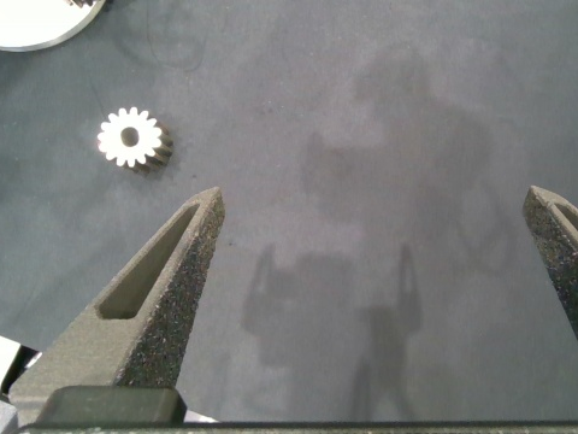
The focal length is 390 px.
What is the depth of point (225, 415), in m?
0.284
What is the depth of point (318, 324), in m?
0.293
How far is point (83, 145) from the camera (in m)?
0.293
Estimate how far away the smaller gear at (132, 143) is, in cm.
26.7
